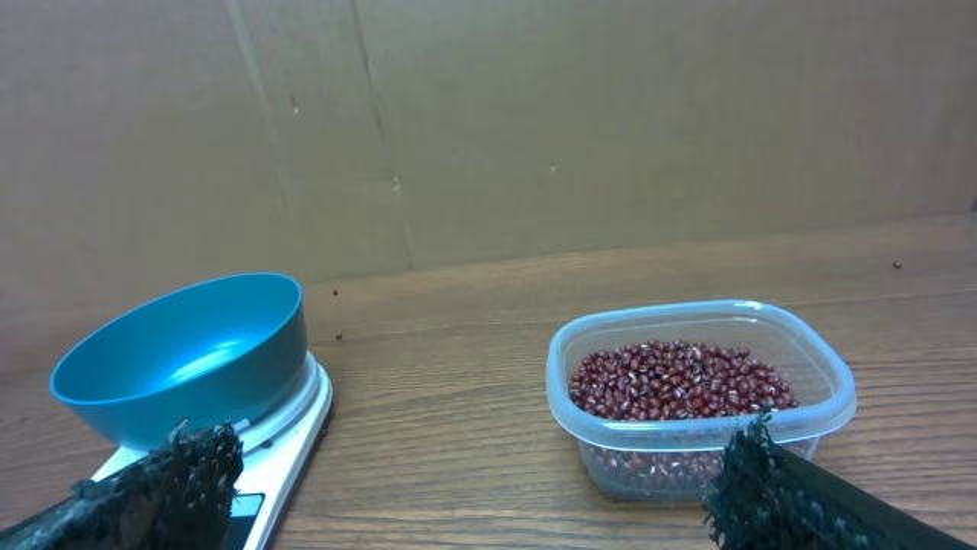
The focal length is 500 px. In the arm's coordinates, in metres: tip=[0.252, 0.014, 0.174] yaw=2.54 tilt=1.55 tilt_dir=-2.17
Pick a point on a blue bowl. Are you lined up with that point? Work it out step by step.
Blue bowl: at (194, 359)
Going straight down, the gripper lands: below the picture
Error right in the picture ≈ -0.277 m
Error up in the picture ≈ 0.277 m
Picture right, in the arm's axes = (cos(yaw), sin(yaw)) = (cos(2.54), sin(2.54)) = (-0.824, 0.566)
Picture up, in the arm's axes = (-sin(yaw), cos(yaw)) = (-0.566, -0.824)
Move = error right × picture right + error up × picture up = -0.277 × (-0.824, 0.566) + 0.277 × (-0.566, -0.824) = (0.071, -0.385) m
Target = tip + move = (0.252, 0.014) + (0.071, -0.385) = (0.323, -0.371) m
Length of the move = √(0.071² + (-0.385)²) = 0.391 m
Lined up (within 0.02 m)? 0.391 ≥ 0.02, so no
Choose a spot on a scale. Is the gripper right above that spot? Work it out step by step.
Scale: at (280, 440)
Going straight down, the gripper lands: below the picture
Error right in the picture ≈ -0.174 m
Error up in the picture ≈ 0.193 m
Picture right, in the arm's axes = (cos(yaw), sin(yaw)) = (cos(2.54), sin(2.54)) = (-0.824, 0.566)
Picture up, in the arm's axes = (-sin(yaw), cos(yaw)) = (-0.566, -0.824)
Move = error right × picture right + error up × picture up = -0.174 × (-0.824, 0.566) + 0.193 × (-0.566, -0.824) = (0.034, -0.258) m
Target = tip + move = (0.252, 0.014) + (0.034, -0.258) = (0.286, -0.244) m
Length of the move = √(0.034² + (-0.258)²) = 0.260 m
Lined up (within 0.02 m)? 0.260 ≥ 0.02, so no
